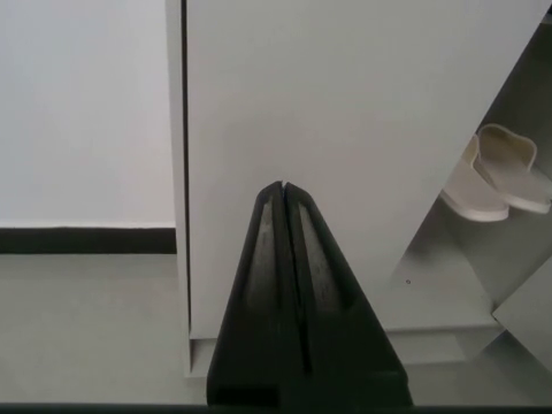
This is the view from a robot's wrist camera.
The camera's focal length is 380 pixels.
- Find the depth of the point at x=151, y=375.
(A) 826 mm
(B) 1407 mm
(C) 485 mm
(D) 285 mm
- (C)
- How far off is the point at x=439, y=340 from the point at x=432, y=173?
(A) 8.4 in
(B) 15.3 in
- (B)
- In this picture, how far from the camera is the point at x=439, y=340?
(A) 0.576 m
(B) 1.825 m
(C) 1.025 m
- (A)
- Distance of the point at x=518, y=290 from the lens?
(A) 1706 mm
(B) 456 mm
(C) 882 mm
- (B)
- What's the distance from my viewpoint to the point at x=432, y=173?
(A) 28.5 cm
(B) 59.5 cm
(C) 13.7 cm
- (A)
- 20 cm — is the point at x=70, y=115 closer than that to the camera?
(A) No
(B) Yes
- (A)
